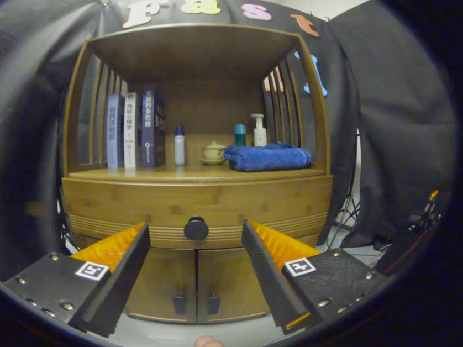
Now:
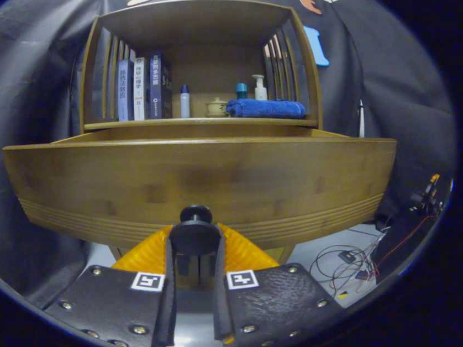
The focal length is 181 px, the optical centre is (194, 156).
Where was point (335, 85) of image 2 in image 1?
[333, 117]
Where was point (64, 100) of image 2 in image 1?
[52, 131]
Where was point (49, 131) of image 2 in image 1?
[36, 164]
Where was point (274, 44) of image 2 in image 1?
[276, 76]
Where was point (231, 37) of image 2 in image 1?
[230, 70]
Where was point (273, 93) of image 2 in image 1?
[273, 134]
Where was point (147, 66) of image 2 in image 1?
[139, 104]
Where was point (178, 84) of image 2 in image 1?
[172, 124]
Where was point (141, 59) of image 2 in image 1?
[133, 95]
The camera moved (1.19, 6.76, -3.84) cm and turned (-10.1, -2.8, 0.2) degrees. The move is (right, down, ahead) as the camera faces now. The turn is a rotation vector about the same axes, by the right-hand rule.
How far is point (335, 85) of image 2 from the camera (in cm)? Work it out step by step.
Same point in image 1: (333, 117)
Lens distortion: too large to triangulate
Estimated depth ≈ 65.5 cm
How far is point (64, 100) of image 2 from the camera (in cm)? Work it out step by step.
Same point in image 1: (52, 131)
Lens distortion: too large to triangulate
Estimated depth ≈ 61.1 cm
